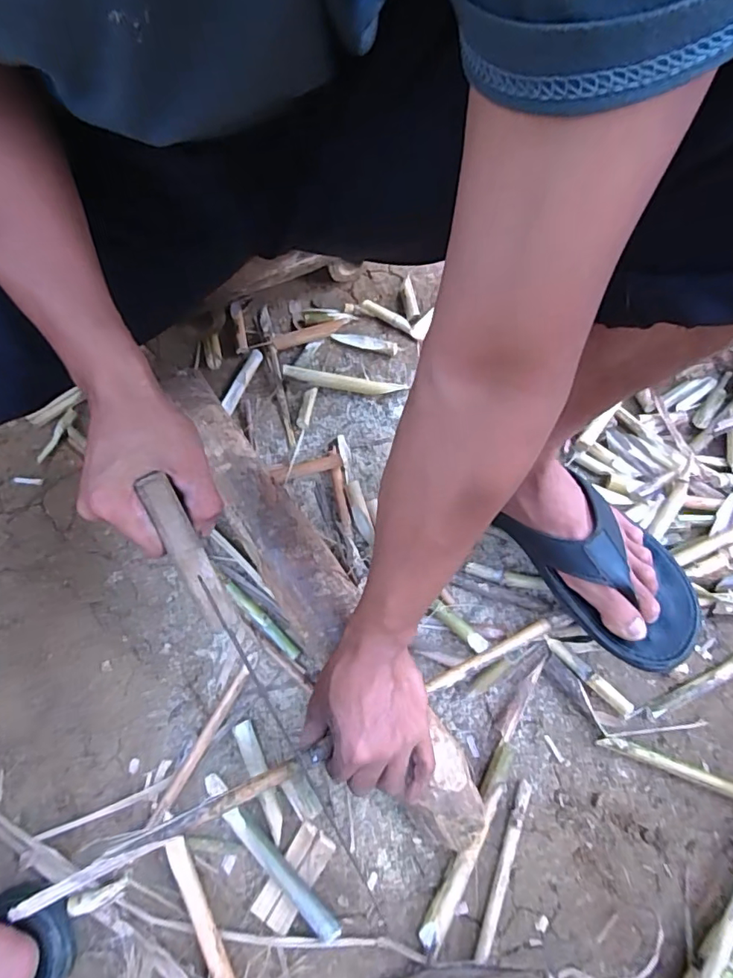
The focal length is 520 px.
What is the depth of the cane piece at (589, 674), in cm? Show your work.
Edges: (548, 639), (631, 715)
Physical span ≈ 10.6 cm
Apparent span = √((631 - 548)² + (715 - 639)²) = 113 px
Distance = focal length · physical span / apparent span = 520 · 10.6 / 113 = 48.8 cm
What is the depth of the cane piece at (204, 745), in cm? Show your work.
Edges: (248, 668), (149, 827)
Physical span ≈ 17.2 cm
Apparent span = √((248 - 149)² + (827 - 668)²) = 187 px
Distance = focal length · physical span / apparent span = 520 · 17.2 / 187 = 47.8 cm
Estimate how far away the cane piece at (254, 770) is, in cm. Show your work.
Edges: (238, 723), (281, 839)
Physical span ≈ 11.1 cm
Apparent span = √((281 - 238)² + (839 - 723)²) = 124 px
Distance = focal length · physical span / apparent span = 520 · 11.1 / 124 = 46.5 cm
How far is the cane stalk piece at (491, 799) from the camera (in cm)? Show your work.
Edges: (541, 656), (428, 954)
Physical span ≈ 28.2 cm
Apparent span = √((541 - 428)² + (954 - 656)²) = 319 px
Distance = focal length · physical span / apparent span = 520 · 28.2 / 319 = 46.0 cm
